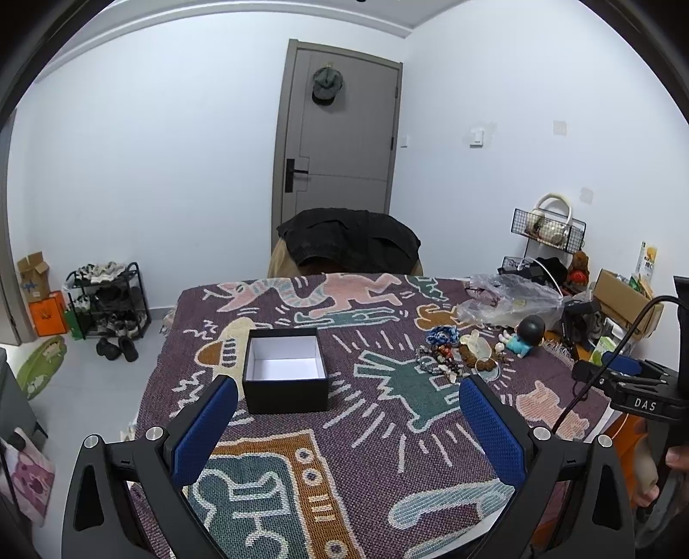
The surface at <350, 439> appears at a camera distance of 0.3 m.
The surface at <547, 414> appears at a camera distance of 0.3 m.
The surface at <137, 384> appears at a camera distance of 1.1 m.
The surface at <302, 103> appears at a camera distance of 1.4 m.
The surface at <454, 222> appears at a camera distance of 1.3 m.
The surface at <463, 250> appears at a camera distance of 1.3 m.
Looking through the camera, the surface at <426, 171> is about 1.5 m away.
